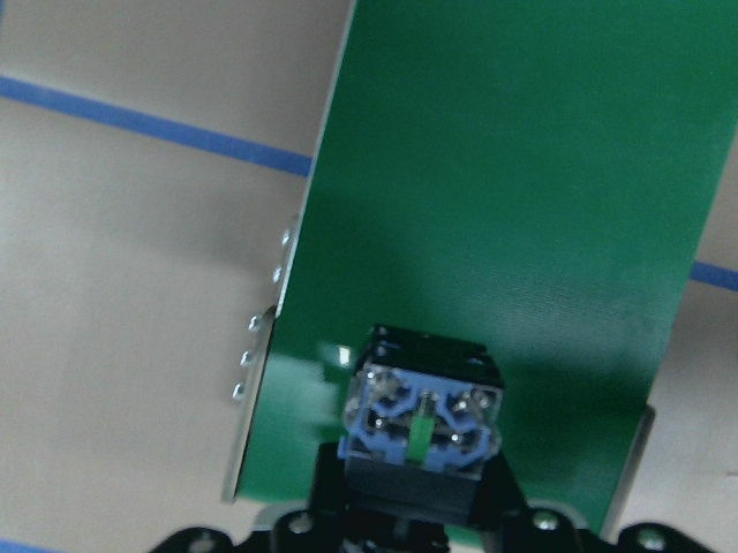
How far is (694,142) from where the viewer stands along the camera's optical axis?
7.68 inches

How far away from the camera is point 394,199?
0.643 ft

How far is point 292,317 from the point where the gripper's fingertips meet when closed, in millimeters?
73

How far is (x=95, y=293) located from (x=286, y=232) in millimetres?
103

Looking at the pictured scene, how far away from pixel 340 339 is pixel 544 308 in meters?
0.079

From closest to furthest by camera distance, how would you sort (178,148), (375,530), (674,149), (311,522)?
(311,522) < (375,530) < (674,149) < (178,148)

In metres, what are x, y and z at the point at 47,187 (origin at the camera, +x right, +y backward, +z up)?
(-0.162, -0.264, 0.044)

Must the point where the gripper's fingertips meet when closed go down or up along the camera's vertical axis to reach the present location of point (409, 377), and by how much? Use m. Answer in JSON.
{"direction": "up", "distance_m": 0.034}

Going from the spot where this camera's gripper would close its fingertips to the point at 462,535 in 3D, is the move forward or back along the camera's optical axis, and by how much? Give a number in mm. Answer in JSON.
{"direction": "forward", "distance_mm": 30}

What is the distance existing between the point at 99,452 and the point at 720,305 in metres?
0.338

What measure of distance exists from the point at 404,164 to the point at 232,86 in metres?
0.115

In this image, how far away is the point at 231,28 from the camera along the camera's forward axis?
0.839 feet

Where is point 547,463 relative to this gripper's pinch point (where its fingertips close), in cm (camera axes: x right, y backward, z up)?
(5.7, -5.3, -1.7)

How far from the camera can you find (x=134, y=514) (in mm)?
289

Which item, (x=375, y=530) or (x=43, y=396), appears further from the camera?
(x=43, y=396)

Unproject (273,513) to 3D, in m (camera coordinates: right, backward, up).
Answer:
(-0.026, -0.138, -0.062)

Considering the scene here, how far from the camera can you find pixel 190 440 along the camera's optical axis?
28.4 centimetres

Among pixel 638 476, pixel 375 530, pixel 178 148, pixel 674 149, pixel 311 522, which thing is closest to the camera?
pixel 311 522

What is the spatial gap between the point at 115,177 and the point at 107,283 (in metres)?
0.054

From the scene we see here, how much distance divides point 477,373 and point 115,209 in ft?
0.698

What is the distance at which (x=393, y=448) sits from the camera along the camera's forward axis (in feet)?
0.424

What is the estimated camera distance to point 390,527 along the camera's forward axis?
134 mm

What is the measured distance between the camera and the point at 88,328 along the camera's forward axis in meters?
0.274

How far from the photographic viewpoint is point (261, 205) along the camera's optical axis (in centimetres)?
26.8

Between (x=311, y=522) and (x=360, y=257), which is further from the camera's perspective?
(x=360, y=257)

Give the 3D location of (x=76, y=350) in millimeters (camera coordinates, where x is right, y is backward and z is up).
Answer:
(-154, -276, -39)
